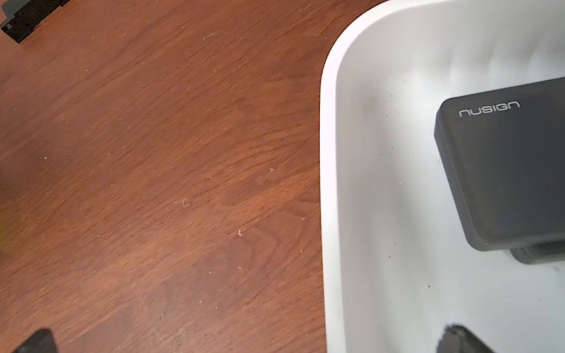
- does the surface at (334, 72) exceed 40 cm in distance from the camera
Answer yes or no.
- no
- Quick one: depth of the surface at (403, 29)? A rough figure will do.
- around 22 cm
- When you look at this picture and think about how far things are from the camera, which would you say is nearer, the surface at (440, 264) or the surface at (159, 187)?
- the surface at (440, 264)
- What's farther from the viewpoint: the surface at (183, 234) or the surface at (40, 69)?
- the surface at (40, 69)
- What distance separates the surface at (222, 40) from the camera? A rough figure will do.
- around 31 cm
